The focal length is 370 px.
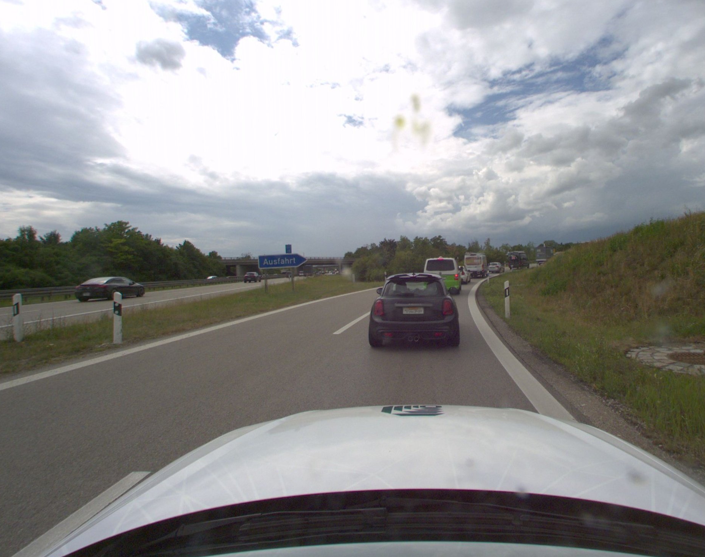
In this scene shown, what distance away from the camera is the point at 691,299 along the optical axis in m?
7.47

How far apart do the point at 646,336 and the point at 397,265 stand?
154 ft

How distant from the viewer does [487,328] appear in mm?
8472

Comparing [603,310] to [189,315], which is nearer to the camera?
[603,310]

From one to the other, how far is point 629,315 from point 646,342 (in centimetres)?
319

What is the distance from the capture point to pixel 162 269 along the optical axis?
81448mm

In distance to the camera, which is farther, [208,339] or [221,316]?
[221,316]

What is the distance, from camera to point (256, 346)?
7677 millimetres

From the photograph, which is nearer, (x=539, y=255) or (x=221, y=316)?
(x=221, y=316)

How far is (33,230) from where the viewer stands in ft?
188

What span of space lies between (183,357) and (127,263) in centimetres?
7528

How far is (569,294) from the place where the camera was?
1477 cm

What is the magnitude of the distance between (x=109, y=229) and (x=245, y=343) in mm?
79489

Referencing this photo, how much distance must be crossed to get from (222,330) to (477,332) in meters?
6.38

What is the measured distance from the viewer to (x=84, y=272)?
62216 millimetres

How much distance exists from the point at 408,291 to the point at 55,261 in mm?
66520

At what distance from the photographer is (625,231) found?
18109 millimetres

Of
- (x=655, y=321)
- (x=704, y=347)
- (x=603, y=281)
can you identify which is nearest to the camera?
(x=704, y=347)

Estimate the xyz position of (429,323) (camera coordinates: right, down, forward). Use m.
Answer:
(1.41, 0.80, 6.48)

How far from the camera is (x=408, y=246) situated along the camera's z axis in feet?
229

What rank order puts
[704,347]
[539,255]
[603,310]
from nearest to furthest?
[704,347]
[603,310]
[539,255]

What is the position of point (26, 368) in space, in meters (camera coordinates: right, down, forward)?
(-4.97, 1.37, 6.62)

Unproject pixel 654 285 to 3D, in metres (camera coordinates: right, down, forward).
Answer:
(8.72, 0.22, 9.45)
